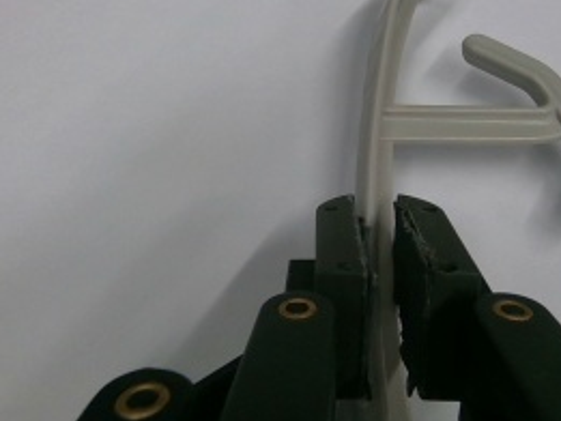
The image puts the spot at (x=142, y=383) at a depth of 0.062 m.
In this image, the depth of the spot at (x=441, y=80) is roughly 0.161 m.
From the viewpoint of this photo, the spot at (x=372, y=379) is 0.088 m away.
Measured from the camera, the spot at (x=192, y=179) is 0.144 m away.
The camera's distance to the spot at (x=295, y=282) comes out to 0.088 m.
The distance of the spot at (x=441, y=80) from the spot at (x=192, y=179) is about 0.093 m.
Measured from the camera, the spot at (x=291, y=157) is 0.148 m away.
